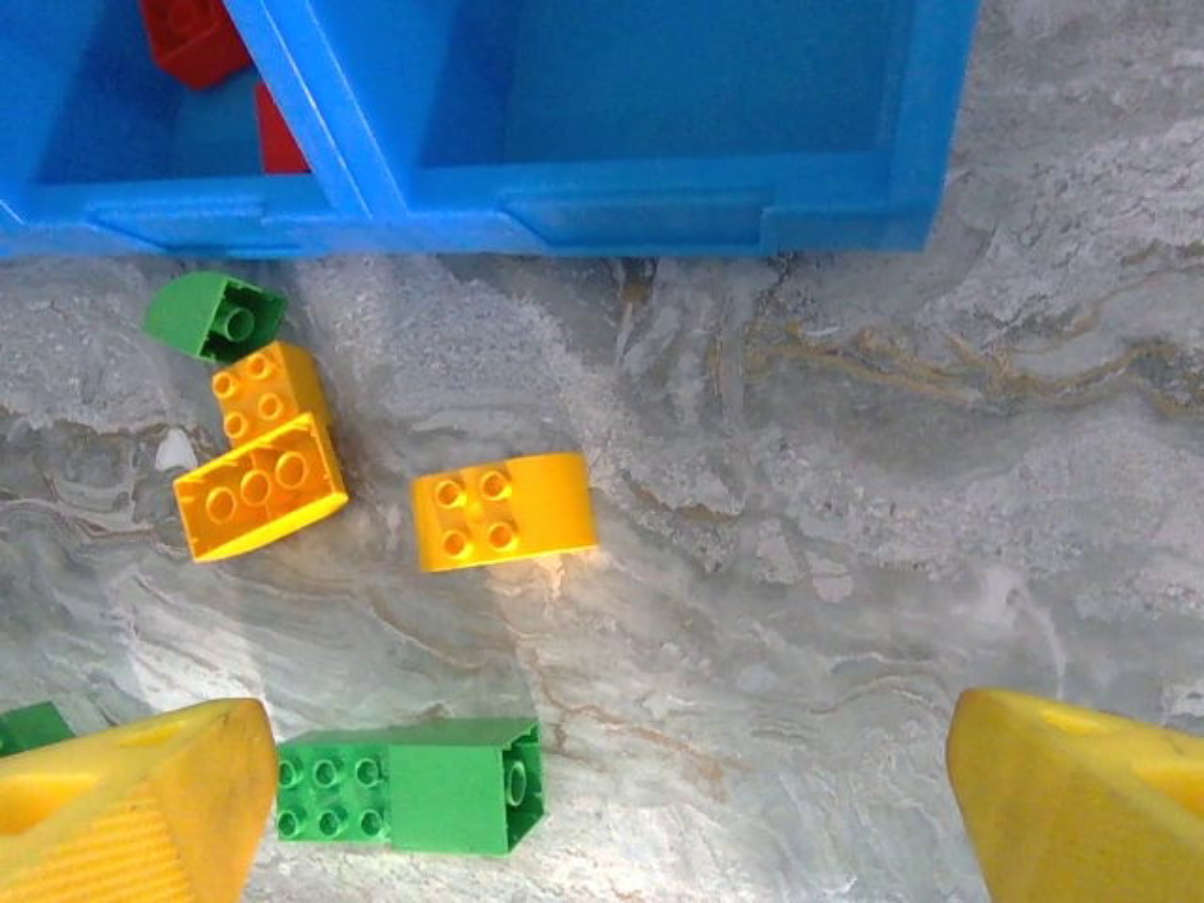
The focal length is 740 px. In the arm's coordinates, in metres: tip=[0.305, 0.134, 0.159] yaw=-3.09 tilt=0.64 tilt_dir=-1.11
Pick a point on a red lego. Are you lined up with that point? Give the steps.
Red lego: at (198, 46)
Spot straight below the gripper: (744, 624)
Error right in the picture ≈ -0.190 m
Error up in the picture ≈ 0.218 m
Picture right, in the arm's axes = (cos(yaw), sin(yaw)) = (cos(-3.09), sin(-3.09)) = (-0.999, -0.052)
Picture up, in the arm's axes = (-sin(yaw), cos(yaw)) = (0.052, -0.999)
Move = error right × picture right + error up × picture up = -0.190 × (-0.999, -0.052) + 0.218 × (0.052, -0.999) = (0.201, -0.208) m
Goal = tip + move = (0.305, 0.134) + (0.201, -0.208) = (0.506, -0.074) m
Length of the move = √(0.201² + (-0.208)²) = 0.289 m
Lined up (within 0.02 m)? 0.289 ≥ 0.02, so no
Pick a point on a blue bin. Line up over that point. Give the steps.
Blue bin: at (523, 126)
Spot straight below the gripper: (744, 624)
Error right in the picture ≈ -0.067 m
Error up in the picture ≈ 0.174 m
Picture right, in the arm's axes = (cos(yaw), sin(yaw)) = (cos(-3.09), sin(-3.09)) = (-0.999, -0.052)
Picture up, in the arm's axes = (-sin(yaw), cos(yaw)) = (0.052, -0.999)
Move = error right × picture right + error up × picture up = -0.067 × (-0.999, -0.052) + 0.174 × (0.052, -0.999) = (0.076, -0.170) m
Goal = tip + move = (0.305, 0.134) + (0.076, -0.170) = (0.381, -0.036) m
Length of the move = √(0.076² + (-0.170)²) = 0.186 m
Lined up before the move (within 0.02 m)? 0.186 ≥ 0.02, so no
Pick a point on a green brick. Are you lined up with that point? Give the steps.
Green brick: at (215, 318)
Spot straight below the gripper: (744, 624)
Error right in the picture ≈ -0.178 m
Error up in the picture ≈ 0.109 m
Picture right, in the arm's axes = (cos(yaw), sin(yaw)) = (cos(-3.09), sin(-3.09)) = (-0.999, -0.052)
Picture up, in the arm's axes = (-sin(yaw), cos(yaw)) = (0.052, -0.999)
Move = error right × picture right + error up × picture up = -0.178 × (-0.999, -0.052) + 0.109 × (0.052, -0.999) = (0.183, -0.100) m
Goal = tip + move = (0.305, 0.134) + (0.183, -0.100) = (0.488, 0.034) m
Length of the move = √(0.183² + (-0.100)²) = 0.209 m
Lined up (within 0.02 m)? 0.209 ≥ 0.02, so no
